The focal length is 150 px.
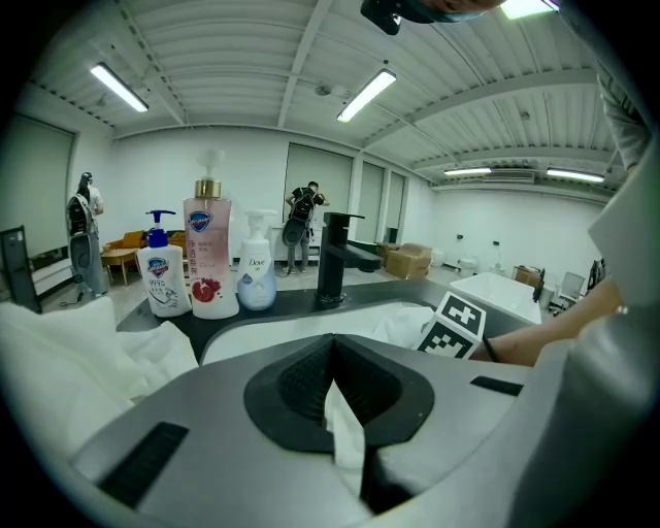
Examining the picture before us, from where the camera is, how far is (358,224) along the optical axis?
13.263 ft

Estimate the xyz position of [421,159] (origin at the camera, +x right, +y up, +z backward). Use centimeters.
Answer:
(242.4, 269.6, -346.5)

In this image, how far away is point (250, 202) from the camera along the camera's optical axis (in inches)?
109.34

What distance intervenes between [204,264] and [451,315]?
328mm

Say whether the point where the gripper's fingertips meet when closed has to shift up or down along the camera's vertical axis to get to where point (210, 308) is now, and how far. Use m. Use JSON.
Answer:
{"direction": "down", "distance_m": 0.024}

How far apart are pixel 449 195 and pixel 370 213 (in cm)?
299.3

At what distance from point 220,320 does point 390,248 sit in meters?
3.617

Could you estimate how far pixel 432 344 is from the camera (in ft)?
0.497

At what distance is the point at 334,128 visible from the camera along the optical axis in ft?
8.873

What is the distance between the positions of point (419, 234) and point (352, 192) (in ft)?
9.453

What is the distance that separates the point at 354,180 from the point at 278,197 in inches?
72.27

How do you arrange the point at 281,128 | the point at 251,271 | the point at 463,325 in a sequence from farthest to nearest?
the point at 281,128 > the point at 251,271 > the point at 463,325

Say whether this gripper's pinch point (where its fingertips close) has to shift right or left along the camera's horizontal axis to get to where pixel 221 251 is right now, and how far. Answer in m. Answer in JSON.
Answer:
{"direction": "left", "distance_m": 0.170}

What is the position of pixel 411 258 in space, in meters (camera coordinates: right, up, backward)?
(1.550, 0.014, -2.819)

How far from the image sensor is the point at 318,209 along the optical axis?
3.510 meters

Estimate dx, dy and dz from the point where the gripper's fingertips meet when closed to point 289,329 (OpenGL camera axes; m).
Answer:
(-0.080, -0.067, -0.140)

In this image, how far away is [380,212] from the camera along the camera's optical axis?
4.205 metres

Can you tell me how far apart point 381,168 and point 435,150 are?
1517 mm

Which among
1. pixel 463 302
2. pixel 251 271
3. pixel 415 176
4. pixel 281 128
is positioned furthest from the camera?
pixel 415 176

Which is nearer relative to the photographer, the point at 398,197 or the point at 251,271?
the point at 251,271

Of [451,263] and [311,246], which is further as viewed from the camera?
[451,263]

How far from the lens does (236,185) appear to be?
2587mm

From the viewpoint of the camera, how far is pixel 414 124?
6.260ft

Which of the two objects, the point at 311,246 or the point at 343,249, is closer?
the point at 343,249

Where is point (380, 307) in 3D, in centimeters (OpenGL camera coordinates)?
(11.4, -11.4, -34.8)

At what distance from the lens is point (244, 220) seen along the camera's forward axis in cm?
280.5

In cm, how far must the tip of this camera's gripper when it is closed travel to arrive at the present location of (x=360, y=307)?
23.6
